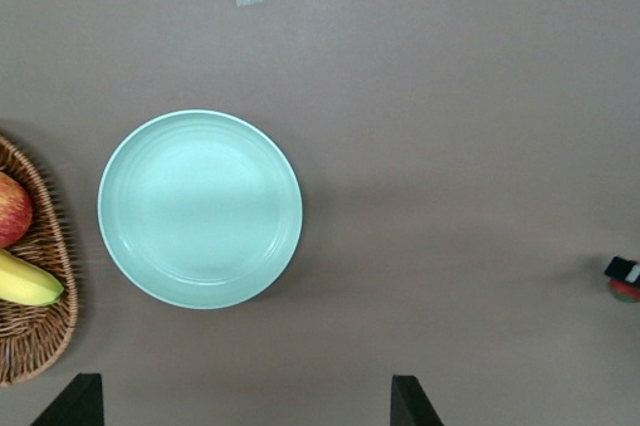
Pick the mint-green plate at (201, 209) as your reference: is the wicker basket at (25, 341) to the left or to the right in the frame?
left
If the gripper travels 51 cm the way it's pointing, do its fingertips pass the point level with the mint-green plate at (201, 209)? Reply YES or NO.
YES
For the mint-green plate at (201, 209) to reach the wicker basket at (25, 341), which vertical direction in the image does it need to move?
down
